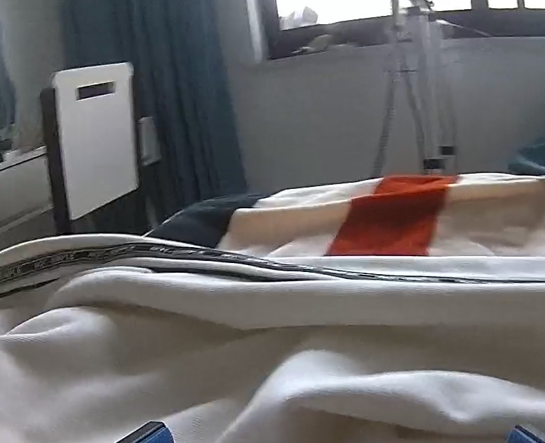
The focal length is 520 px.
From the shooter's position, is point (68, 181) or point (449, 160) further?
point (449, 160)

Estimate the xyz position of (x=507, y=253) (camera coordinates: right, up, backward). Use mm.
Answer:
(202, -24, -413)

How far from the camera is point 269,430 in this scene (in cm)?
18.7

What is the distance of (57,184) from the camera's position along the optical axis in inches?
47.09

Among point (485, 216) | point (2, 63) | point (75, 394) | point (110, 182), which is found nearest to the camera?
point (75, 394)

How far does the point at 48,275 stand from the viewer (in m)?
0.372

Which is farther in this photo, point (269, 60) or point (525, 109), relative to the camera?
point (269, 60)

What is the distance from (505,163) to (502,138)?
0.263 feet

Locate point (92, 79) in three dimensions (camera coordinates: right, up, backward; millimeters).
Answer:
(-473, 380, -1256)

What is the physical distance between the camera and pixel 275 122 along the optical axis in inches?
72.90

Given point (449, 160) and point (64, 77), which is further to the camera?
point (449, 160)

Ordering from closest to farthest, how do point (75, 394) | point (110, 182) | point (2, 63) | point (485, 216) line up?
point (75, 394) → point (485, 216) → point (110, 182) → point (2, 63)

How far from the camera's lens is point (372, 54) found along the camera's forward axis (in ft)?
5.396

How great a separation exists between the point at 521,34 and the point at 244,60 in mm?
972

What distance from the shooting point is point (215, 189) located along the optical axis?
6.268 feet

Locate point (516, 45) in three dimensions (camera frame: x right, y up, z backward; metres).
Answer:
(0.729, 0.578, -1.414)

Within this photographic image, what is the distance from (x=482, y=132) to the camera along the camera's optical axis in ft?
4.984

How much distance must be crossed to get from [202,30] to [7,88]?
0.760m

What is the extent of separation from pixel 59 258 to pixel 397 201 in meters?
0.317

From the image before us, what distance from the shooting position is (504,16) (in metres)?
1.490

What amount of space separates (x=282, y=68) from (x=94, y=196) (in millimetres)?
841

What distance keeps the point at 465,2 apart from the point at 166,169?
1.241 metres

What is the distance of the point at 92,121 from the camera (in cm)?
127.3
